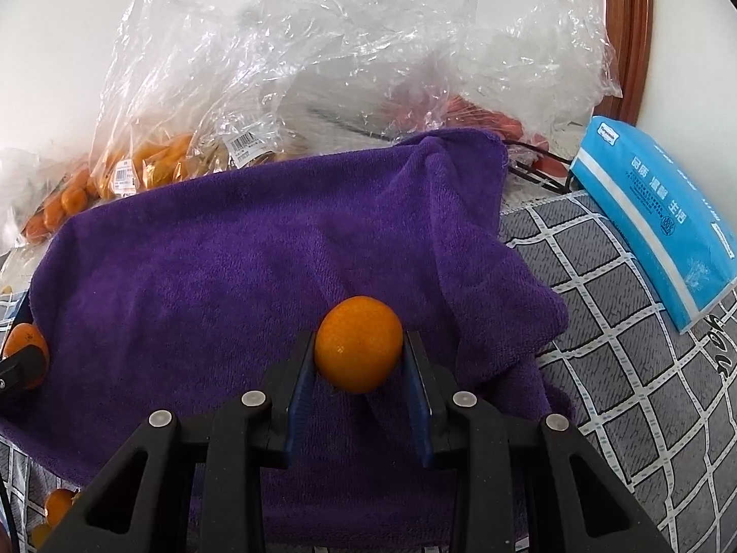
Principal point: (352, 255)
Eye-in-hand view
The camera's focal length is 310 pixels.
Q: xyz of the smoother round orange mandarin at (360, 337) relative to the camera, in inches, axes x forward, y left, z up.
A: 4.1, 0.0, -1.0
